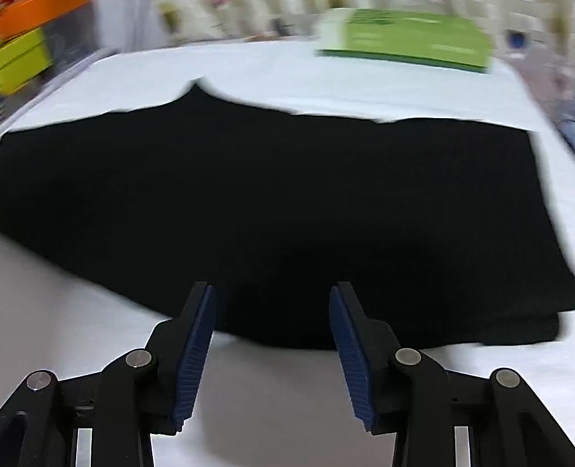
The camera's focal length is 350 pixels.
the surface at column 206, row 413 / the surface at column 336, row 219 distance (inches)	5
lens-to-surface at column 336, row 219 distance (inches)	8
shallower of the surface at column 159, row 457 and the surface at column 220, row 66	surface at column 159, row 457
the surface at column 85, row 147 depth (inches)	12
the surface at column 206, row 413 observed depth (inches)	6
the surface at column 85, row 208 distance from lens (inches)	9
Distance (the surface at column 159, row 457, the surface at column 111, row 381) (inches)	4
